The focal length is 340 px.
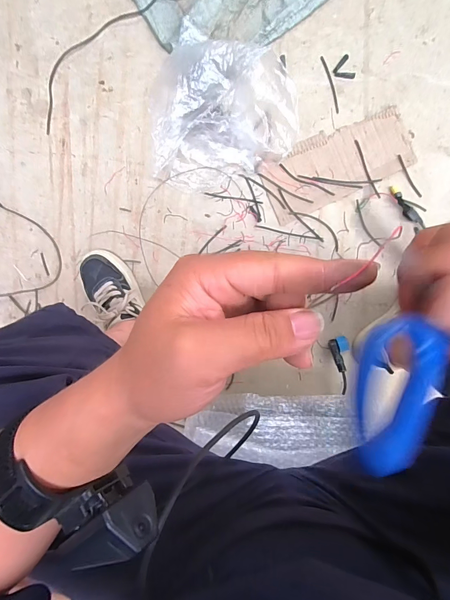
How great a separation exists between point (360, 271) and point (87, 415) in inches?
5.78

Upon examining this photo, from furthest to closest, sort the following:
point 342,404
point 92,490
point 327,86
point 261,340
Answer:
1. point 327,86
2. point 342,404
3. point 92,490
4. point 261,340

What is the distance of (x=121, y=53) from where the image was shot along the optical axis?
0.700 meters

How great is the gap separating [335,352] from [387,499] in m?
0.362

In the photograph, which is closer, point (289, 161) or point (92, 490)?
point (92, 490)

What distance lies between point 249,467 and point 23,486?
309 millimetres

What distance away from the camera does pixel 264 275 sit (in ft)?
0.507

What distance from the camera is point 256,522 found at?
34.6cm

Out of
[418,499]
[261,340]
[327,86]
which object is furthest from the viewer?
[327,86]

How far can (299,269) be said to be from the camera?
15.2 centimetres

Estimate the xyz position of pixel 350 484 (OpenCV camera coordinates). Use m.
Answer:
(0.146, 0.216, 0.396)

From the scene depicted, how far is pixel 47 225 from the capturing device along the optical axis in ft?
2.450

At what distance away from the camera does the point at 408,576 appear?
1.016ft

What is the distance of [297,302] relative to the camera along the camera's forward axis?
16.7 cm

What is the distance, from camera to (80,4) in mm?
698

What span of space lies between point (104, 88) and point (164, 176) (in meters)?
0.229

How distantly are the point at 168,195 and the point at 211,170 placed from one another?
0.105m

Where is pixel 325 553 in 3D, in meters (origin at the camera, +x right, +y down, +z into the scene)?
(0.098, 0.247, 0.330)

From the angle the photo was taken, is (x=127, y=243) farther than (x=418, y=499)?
Yes

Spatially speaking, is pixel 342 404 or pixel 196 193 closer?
pixel 342 404

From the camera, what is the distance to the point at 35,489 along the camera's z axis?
17.9cm

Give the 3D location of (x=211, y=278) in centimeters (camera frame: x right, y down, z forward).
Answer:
(-0.6, -1.0, 15.4)

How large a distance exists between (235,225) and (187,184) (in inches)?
5.16
